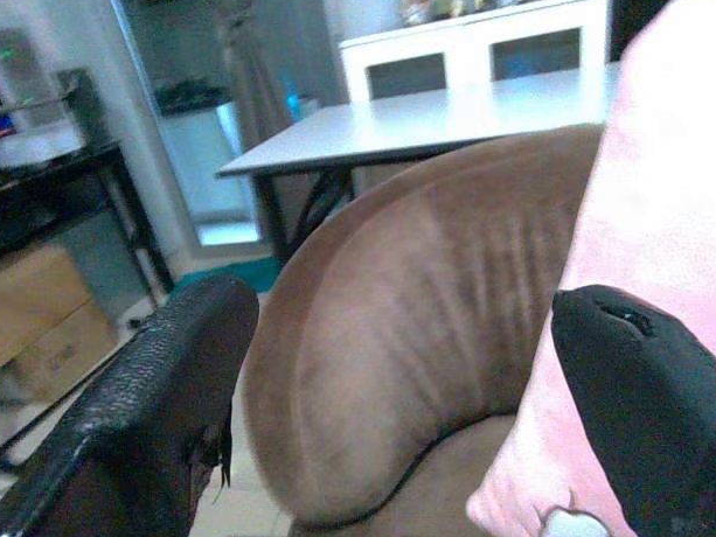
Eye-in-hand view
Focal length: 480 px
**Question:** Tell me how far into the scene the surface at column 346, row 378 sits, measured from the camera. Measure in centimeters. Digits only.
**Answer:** 55.4

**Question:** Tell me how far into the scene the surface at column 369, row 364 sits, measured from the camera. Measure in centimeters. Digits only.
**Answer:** 57.6

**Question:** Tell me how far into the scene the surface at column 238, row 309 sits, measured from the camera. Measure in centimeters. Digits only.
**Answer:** 8.9

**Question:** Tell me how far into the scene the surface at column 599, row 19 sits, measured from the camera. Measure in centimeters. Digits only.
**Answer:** 121.5

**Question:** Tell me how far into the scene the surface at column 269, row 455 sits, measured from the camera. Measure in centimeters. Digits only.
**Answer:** 53.3

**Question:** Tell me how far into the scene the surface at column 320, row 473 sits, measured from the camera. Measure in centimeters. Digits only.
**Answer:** 53.3

